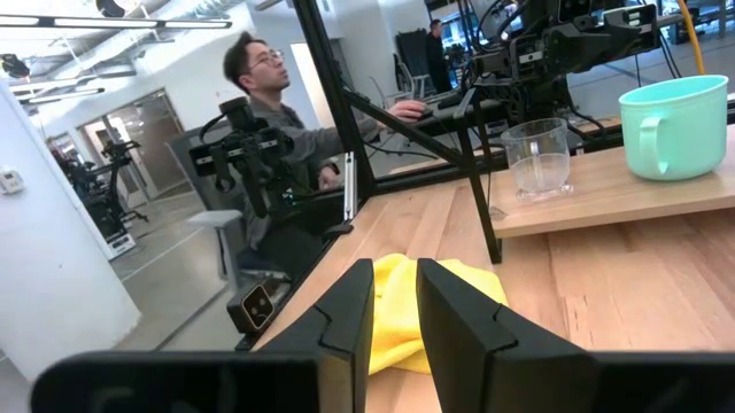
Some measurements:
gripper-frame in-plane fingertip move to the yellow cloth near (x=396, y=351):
Right by 17 millimeters, then down by 173 millimeters
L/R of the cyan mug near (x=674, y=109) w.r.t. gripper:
Right
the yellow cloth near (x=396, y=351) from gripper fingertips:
237 millimeters
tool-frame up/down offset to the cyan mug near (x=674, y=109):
Up by 21 millimeters
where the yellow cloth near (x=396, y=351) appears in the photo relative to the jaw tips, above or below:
Below
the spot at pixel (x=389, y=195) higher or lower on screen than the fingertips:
Higher
